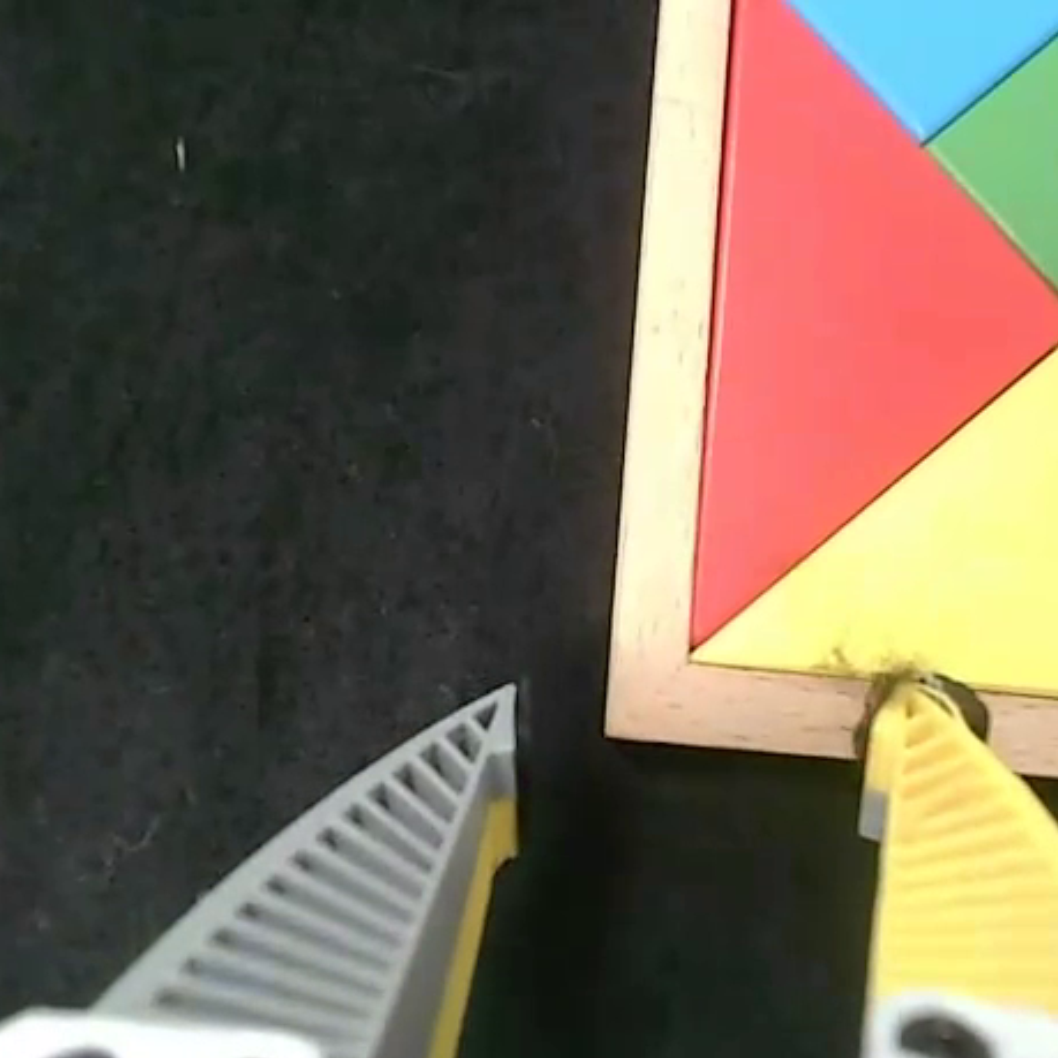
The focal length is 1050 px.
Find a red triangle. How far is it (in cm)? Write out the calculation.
Pixel: (879, 310)
Edges: (714, 321), (1055, 344)
Apparent span = sqrt((1055 - 714)^2 + (344 - 321)^2) = 342 px
Real span ≈ 4.5 cm
Distance = focal length * real span / apparent span = 1050 * 4.5 / 342 = 13.8 cm
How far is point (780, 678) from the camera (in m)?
0.135
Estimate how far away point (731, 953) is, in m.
0.134
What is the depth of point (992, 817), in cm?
9.9
